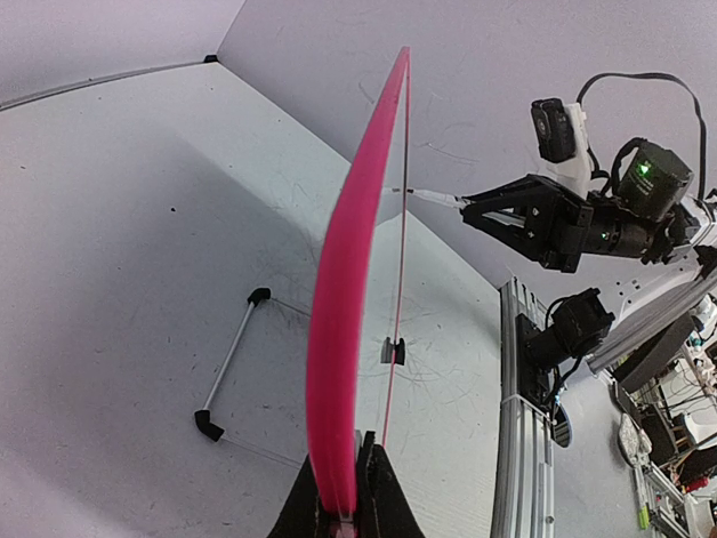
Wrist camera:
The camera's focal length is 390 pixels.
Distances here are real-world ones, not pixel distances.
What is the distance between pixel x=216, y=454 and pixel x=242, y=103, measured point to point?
Around 541 millimeters, point to point.
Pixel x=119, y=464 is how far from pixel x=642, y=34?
Around 862 millimeters.
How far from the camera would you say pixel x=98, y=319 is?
About 251 millimeters from the camera.
